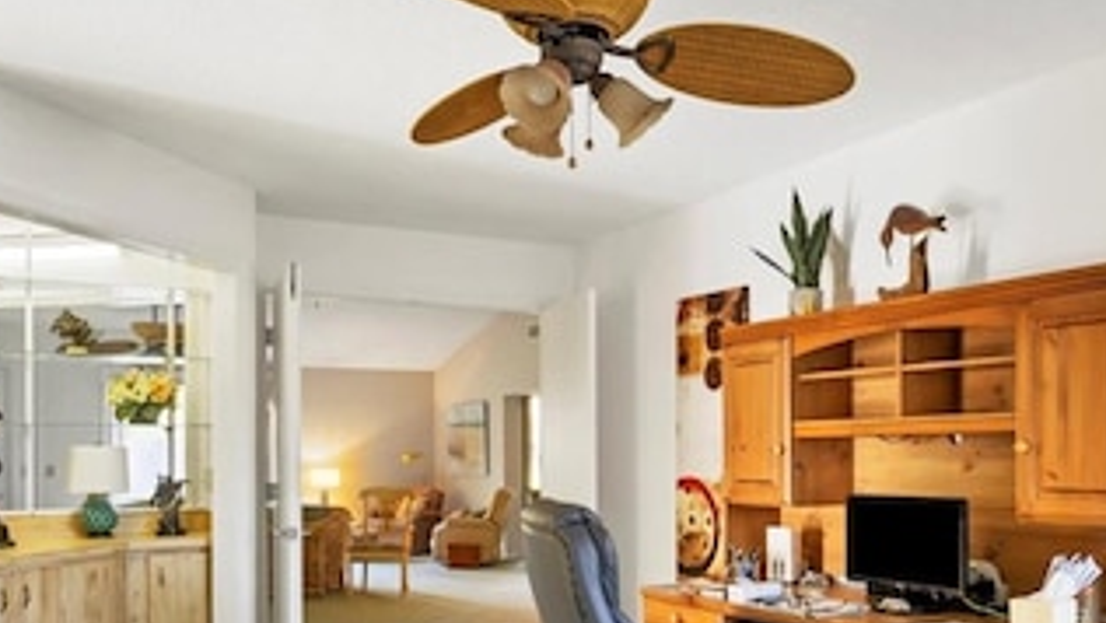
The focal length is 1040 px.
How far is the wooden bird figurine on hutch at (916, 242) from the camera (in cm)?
361.5
